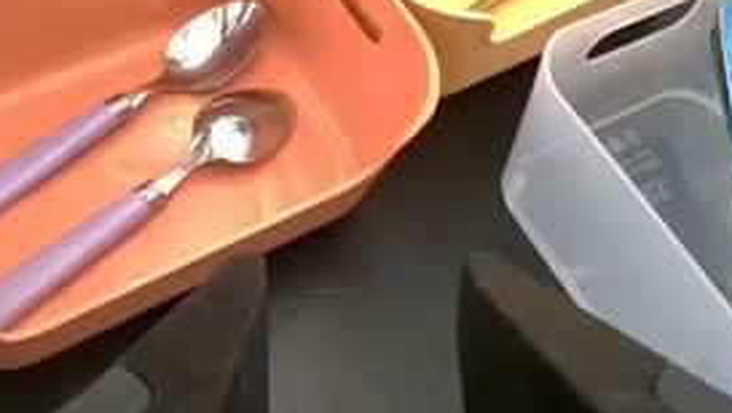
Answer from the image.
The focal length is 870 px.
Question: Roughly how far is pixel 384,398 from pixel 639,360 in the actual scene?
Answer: roughly 26.0cm

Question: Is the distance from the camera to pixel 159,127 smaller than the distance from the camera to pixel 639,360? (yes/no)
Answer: no

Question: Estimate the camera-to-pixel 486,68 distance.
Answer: roughly 37.6cm

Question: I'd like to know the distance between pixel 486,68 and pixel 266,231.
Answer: roughly 12.8cm

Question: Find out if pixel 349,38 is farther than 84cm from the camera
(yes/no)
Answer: no

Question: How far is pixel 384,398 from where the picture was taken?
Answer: roughly 33.2cm

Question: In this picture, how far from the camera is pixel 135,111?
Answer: roughly 36.3cm

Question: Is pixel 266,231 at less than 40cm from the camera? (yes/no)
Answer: yes

